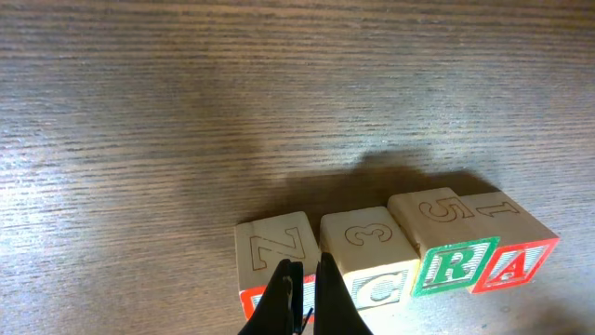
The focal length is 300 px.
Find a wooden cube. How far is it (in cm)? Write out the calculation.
Position in the image: (363, 237)
Edges: (346, 212), (400, 304)
Size in the image = √((400 - 346)² + (304 - 212)²) = 107 px
Physical size ≈ 4.3 cm
Distance = focal length · physical size / size in the image = 300 · 4.3 / 107 = 12.1 cm
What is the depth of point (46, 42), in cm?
7.6
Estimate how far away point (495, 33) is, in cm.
9.9
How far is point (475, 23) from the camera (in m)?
0.096
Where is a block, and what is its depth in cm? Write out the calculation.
Position in the image: (432, 215)
Edges: (434, 190), (461, 287)
Size in the image = √((461 - 434)² + (287 - 190)²) = 101 px
Physical size ≈ 4.1 cm
Distance = focal length · physical size / size in the image = 300 · 4.1 / 101 = 12.2 cm
